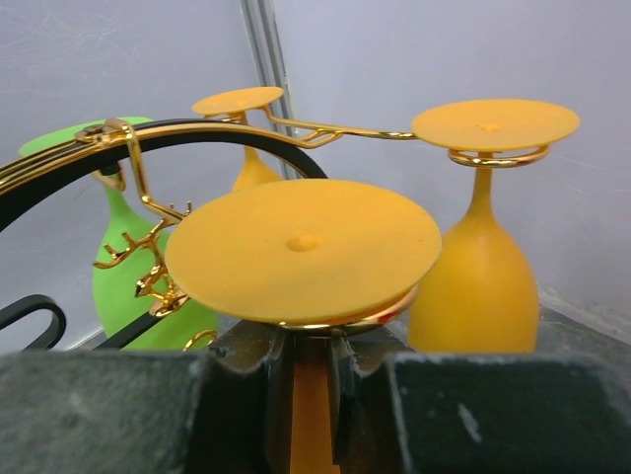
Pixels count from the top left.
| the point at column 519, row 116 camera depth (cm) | 19.0 |
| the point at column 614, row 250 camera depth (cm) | 32.6 |
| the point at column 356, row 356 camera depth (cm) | 7.1 |
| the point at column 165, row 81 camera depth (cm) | 50.7 |
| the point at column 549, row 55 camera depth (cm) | 29.5 |
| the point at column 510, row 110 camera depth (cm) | 19.8 |
